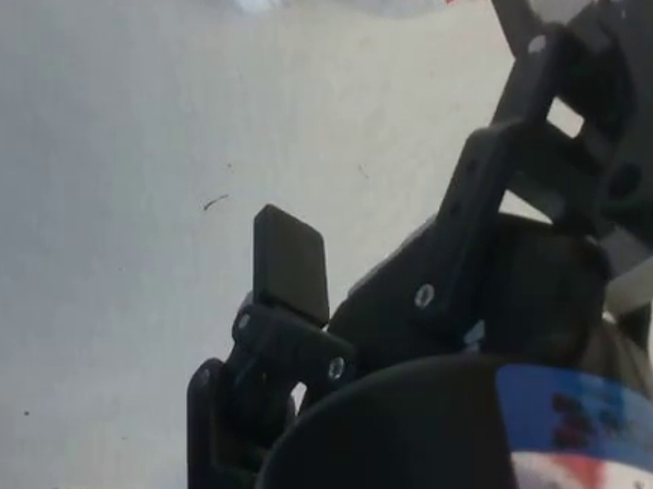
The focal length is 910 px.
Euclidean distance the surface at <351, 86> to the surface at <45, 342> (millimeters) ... 247
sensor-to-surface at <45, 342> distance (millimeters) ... 540
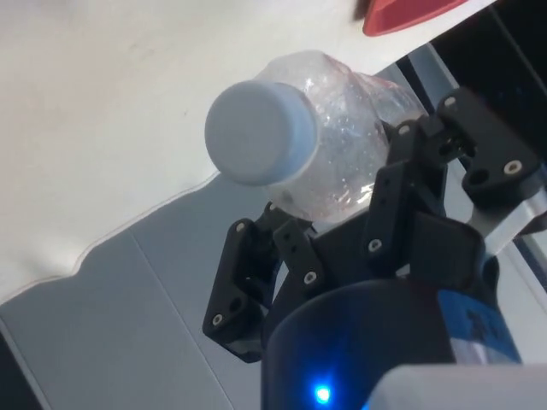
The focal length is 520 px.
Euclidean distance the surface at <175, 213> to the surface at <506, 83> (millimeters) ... 1655
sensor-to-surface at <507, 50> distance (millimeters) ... 2247
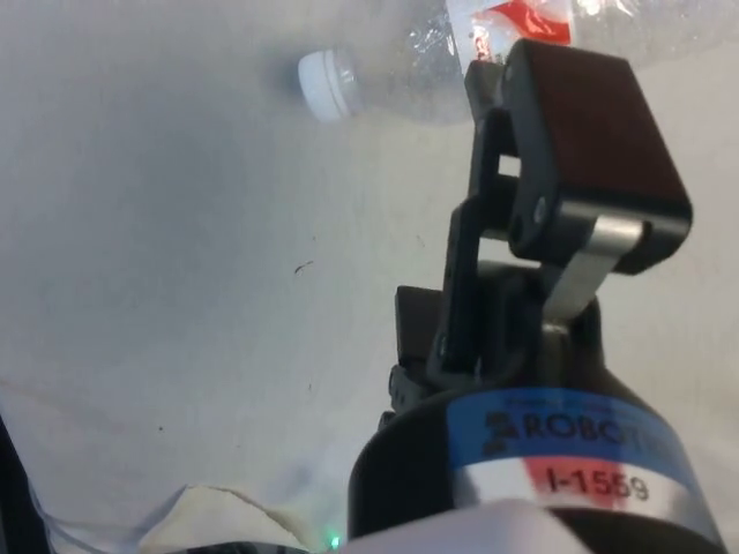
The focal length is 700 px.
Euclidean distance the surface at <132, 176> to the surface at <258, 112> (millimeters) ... 86
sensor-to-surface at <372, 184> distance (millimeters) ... 415
